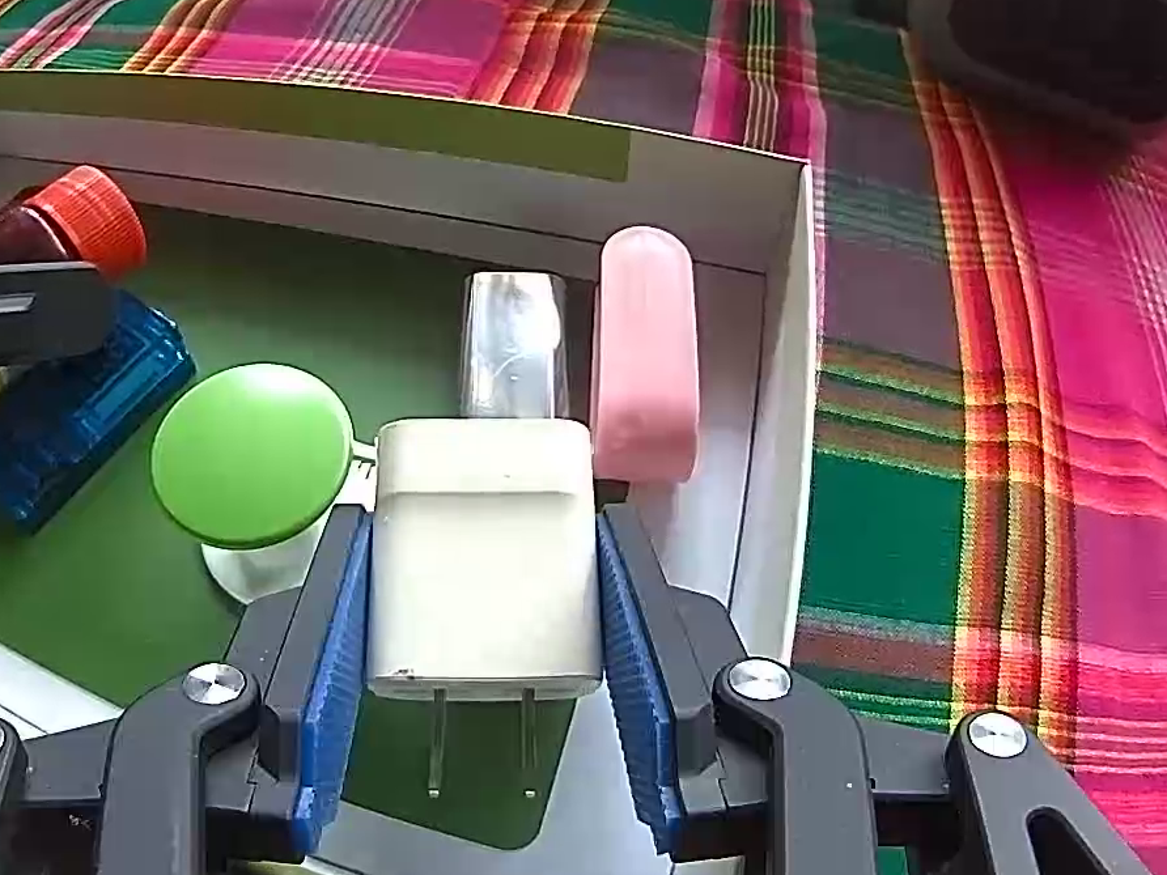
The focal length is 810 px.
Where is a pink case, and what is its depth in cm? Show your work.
Pixel: (644, 390)
Opposite edges: (593, 354), (696, 354)
Apparent span = 696 − 593 = 103 px
Real span ≈ 1.8 cm
Distance = focal length × real span ÷ apparent span = 810 × 1.8 ÷ 103 = 14.2 cm
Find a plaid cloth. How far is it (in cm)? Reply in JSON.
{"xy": [1116, 479], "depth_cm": 14.1}
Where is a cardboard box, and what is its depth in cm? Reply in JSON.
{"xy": [513, 190], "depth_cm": 17.9}
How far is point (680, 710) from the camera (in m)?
0.072
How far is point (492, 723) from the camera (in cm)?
12.1
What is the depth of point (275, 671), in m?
0.080
